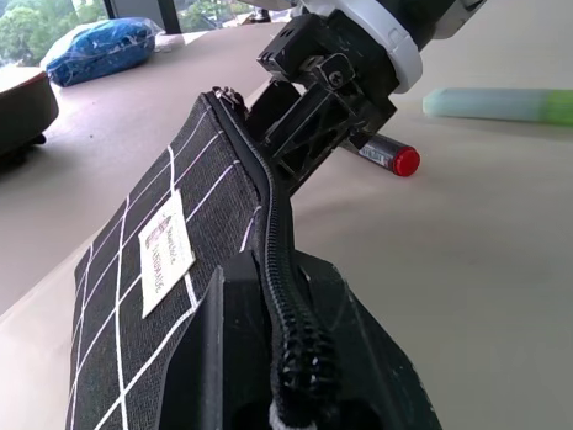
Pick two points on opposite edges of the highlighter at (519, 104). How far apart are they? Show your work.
Real size ≈ 2.1 cm
Opposite edges: (519, 89), (519, 121)
Size in pixels = 121 - 89 = 32 px
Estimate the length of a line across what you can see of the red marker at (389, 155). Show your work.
Real size ≈ 1.7 cm
Opposite edges: (383, 168), (396, 142)
Size in pixels = √((396 - 383)² + (168 - 142)²) = 29 px
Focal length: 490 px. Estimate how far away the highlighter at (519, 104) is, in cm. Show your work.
Distance from the camera = focal length · real size / size in pixels = 490 · 2.1 / 32 = 32.2 cm
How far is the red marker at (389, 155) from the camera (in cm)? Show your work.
Distance from the camera = focal length · real size / size in pixels = 490 · 1.7 / 29 = 28.7 cm
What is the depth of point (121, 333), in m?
0.154
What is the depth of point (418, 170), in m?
0.294
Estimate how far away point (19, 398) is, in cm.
21.2
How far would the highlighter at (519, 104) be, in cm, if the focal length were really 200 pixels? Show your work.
Distance from the camera = focal length · real size / size in pixels = 200 · 2.1 / 32 = 13.1 cm
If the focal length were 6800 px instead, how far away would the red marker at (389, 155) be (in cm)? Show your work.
Distance from the camera = focal length · real size / size in pixels = 6800 · 1.7 / 29 = 398.6 cm
